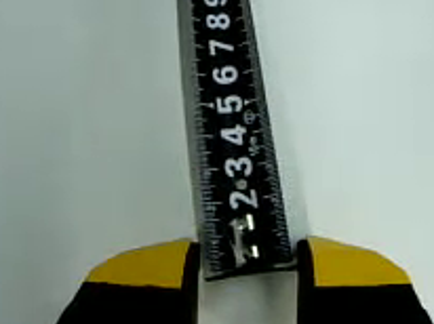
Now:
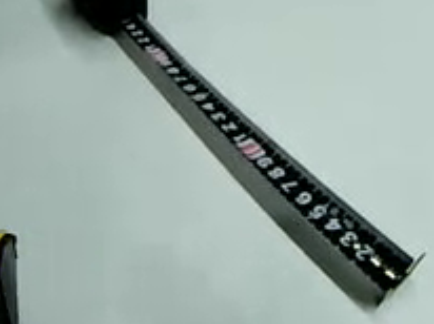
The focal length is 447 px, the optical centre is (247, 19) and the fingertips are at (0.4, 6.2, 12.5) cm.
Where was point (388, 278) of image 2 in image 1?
[249, 251]
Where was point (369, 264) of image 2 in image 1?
[240, 218]
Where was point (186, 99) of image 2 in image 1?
out of view
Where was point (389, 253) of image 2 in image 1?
[272, 221]
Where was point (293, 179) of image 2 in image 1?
[232, 42]
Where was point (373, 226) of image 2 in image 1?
[278, 170]
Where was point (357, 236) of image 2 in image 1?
[251, 171]
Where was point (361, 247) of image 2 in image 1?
[245, 189]
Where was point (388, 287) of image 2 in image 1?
[245, 261]
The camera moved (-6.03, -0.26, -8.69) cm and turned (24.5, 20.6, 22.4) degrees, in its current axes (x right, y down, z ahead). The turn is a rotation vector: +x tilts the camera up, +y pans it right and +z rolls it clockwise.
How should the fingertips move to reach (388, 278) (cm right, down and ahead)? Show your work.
Match in image 1: (249, 251)
Lens distortion: noticeable, but triangulation still works here
With the camera's turn undone = (249, 251) rotated by (-24.5, -20.6, -22.4) degrees = (232, 607)
Parallax in y = 607 - 278 = 329 px
Pixels from centre = 607 - 19 = 588 px
Depth = (focal length × move down - pixels from centre × move ahead) / parallax = (447 × (-0.26) - 588 × (-8.69)) / 329 = (-116.22 - (-5109.72)) / 329 = 4993.5 / 329 = 15.2 cm
Right of the camera ≈ 5.7 cm
Down from the camera ≈ 10.4 cm
From the fingertips = (right, down, depth) - fingertips = (5.7, 10.4, 15.2) - (0.4, 6.2, 12.5) = (5.3, 4.2, 2.7) cm
Would the fingertips close on that exact spot? no
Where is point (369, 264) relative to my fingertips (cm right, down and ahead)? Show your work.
Match in image 1: (240, 218)
Lens distortion: too large to triangulate
Depth ≈ 16.6 cm
Right of the camera ≈ 5.2 cm
Down from the camera ≈ 10.5 cm
From the fingertips = (right, down, depth) - fingertips = (5.2, 10.5, 16.6) - (0.4, 6.2, 12.5) = (4.8, 4.3, 4.1) cm
Would the fingertips close on that exact spot? no
